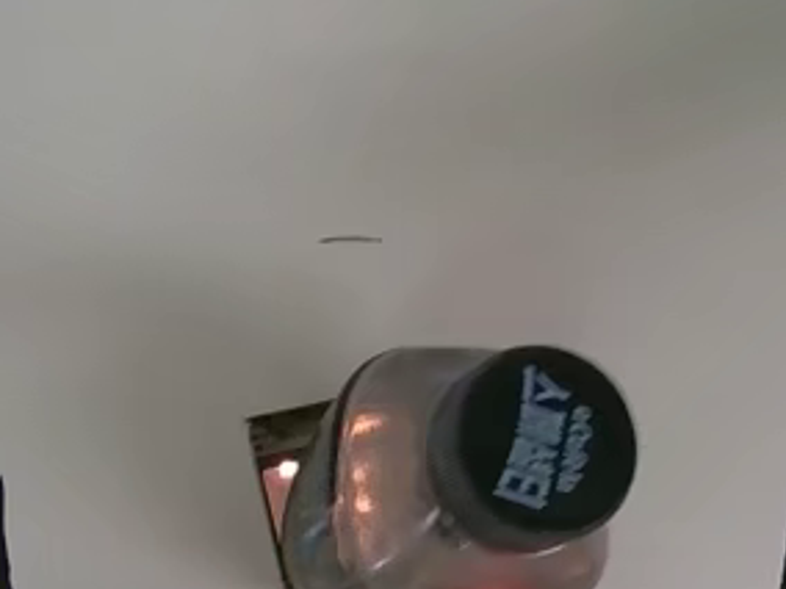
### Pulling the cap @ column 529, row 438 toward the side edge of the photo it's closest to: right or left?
right

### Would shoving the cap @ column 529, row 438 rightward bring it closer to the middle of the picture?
no

